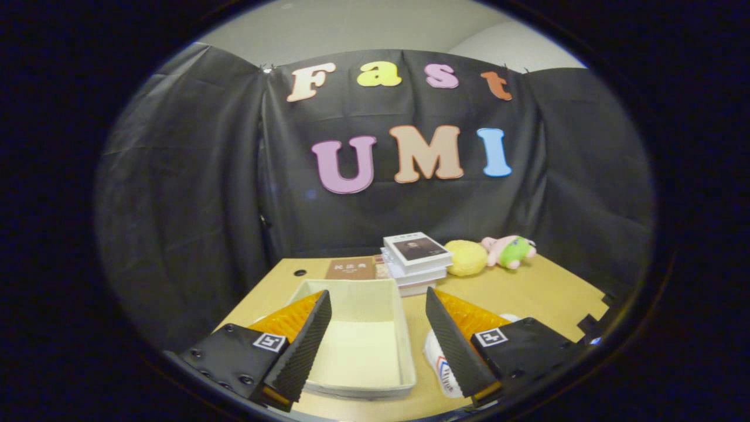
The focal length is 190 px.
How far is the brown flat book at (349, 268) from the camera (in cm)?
70.5
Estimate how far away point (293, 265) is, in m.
0.830
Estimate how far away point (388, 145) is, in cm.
89.4
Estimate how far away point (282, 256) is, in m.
1.014
